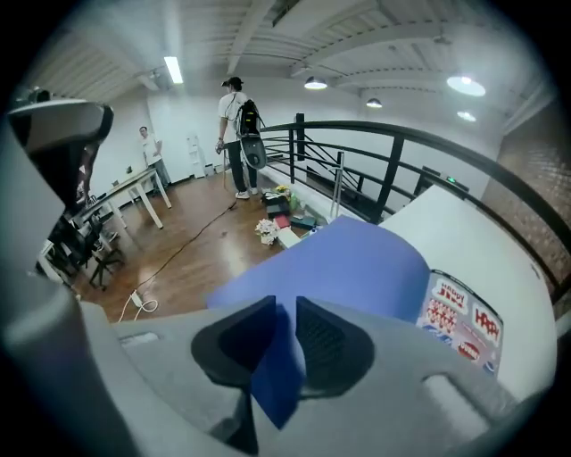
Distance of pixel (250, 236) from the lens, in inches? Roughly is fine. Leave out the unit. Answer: 56
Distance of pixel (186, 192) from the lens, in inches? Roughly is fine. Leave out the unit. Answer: 99
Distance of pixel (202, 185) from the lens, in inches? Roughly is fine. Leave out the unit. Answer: 109
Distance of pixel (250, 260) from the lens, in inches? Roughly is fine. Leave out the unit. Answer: 46
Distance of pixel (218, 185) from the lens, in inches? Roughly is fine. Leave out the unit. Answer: 105
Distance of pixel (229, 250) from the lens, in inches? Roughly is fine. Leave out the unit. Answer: 50
